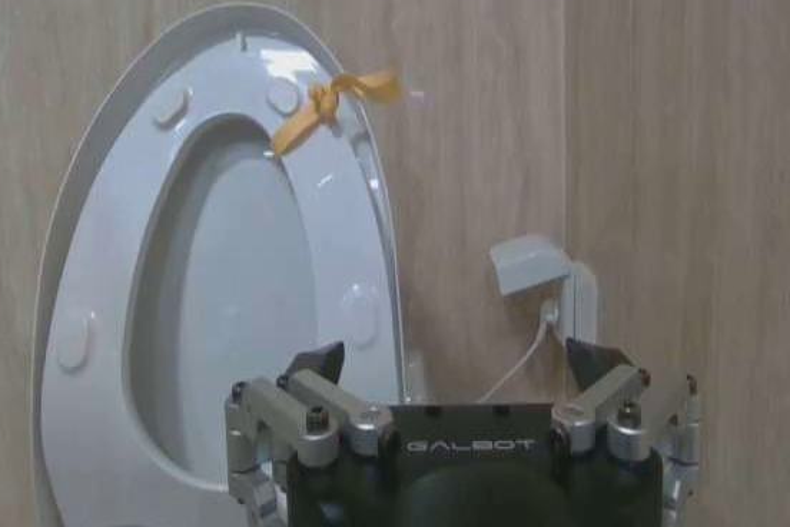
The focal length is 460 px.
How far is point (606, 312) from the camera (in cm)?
64.4
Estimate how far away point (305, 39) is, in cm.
55.0
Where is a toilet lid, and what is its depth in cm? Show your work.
Location: (203, 257)
Edges: (40, 276), (395, 276)
Apparent size = 395 - 40 = 355 px
Real size: about 39.1 cm
Distance from the camera = focal length * real size / apparent size = 460 * 39.1 / 355 = 50.7 cm
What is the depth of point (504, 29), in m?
0.793
